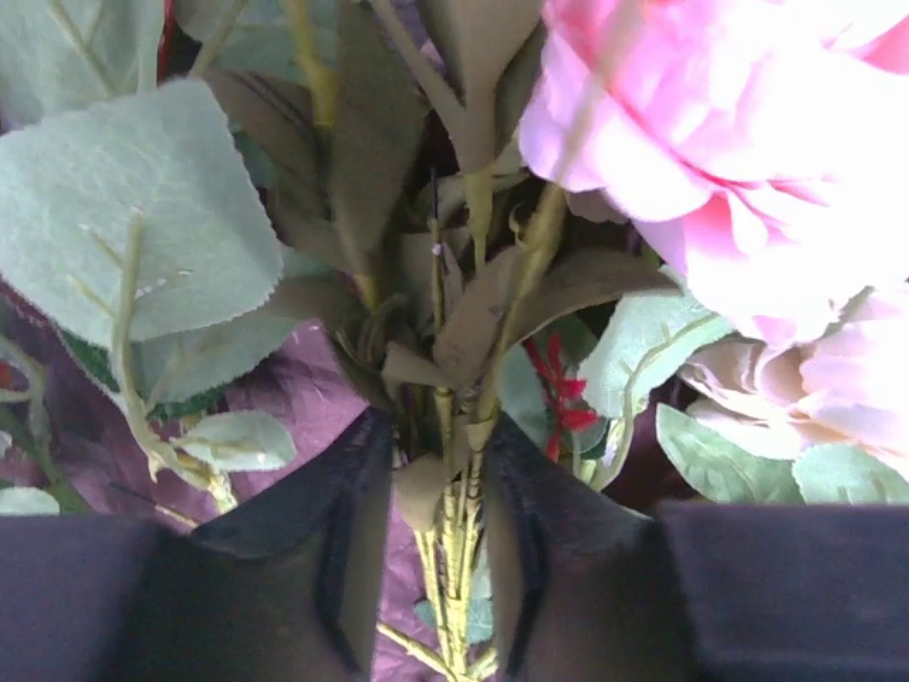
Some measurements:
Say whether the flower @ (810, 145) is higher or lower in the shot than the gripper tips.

Higher

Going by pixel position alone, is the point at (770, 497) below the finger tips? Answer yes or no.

Yes

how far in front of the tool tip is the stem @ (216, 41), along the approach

~0.012 metres

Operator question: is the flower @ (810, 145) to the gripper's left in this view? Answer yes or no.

No

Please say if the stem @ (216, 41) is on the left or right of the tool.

Left

